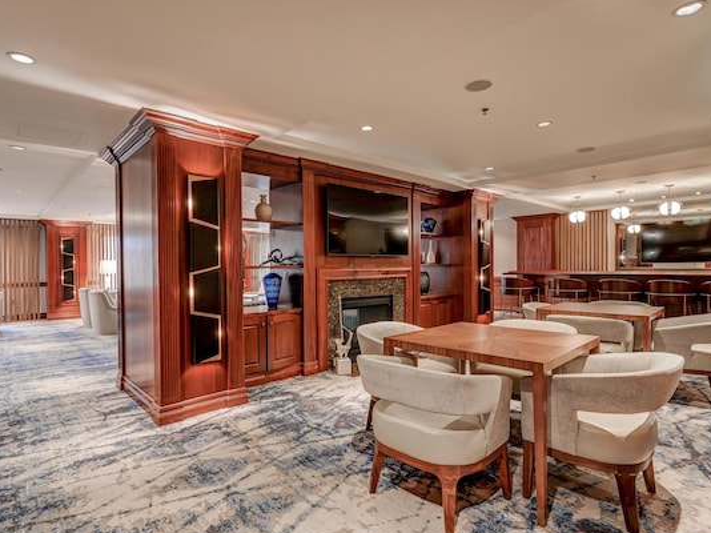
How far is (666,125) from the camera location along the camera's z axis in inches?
161

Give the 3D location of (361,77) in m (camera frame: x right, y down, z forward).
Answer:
(0.04, -1.27, 2.81)

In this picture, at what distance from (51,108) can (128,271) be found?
5.04ft

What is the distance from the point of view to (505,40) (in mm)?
2532

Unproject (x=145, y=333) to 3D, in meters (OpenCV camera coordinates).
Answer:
(-1.89, 0.61, 3.71)

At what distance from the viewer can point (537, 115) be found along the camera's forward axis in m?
3.81

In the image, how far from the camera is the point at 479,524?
6.60ft

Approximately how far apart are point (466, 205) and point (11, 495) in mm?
6539

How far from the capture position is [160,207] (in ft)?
11.2

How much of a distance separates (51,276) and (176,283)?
9247mm

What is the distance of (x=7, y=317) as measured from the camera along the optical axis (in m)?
10.0

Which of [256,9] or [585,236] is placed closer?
[256,9]

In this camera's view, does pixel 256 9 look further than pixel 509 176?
No

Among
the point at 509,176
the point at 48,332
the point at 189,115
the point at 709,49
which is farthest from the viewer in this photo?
the point at 48,332

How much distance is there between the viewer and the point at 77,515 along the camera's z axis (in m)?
2.14

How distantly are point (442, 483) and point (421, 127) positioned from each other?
10.8 feet

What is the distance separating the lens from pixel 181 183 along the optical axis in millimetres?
3533

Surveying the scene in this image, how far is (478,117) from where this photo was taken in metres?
3.89

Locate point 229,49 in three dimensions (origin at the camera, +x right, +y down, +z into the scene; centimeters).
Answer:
(-74, -127, 244)

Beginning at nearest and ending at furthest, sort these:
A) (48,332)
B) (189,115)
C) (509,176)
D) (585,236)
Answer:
(189,115) → (509,176) → (48,332) → (585,236)

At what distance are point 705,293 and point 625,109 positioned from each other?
160 inches

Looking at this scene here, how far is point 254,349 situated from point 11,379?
9.80 feet

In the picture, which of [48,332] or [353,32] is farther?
[48,332]
